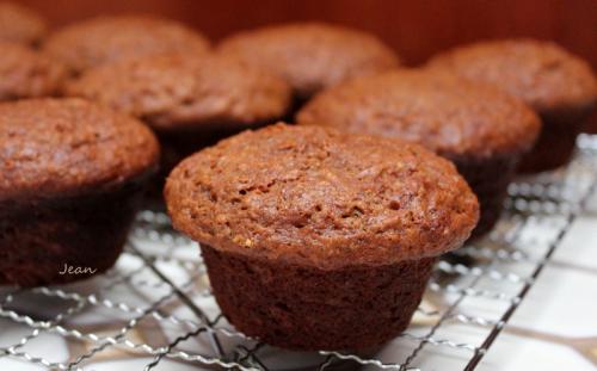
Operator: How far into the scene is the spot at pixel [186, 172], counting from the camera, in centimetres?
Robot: Roughly 32.6 cm.
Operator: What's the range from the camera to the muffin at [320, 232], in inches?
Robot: Estimated at 11.6 in.
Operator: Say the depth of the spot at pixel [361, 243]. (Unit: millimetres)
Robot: It's 294 mm away.
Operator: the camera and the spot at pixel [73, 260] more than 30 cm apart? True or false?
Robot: True.
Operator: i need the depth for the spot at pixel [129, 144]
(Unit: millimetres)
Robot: Its depth is about 357 mm.
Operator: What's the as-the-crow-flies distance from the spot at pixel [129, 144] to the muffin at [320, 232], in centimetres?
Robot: They're about 8.7 cm apart.
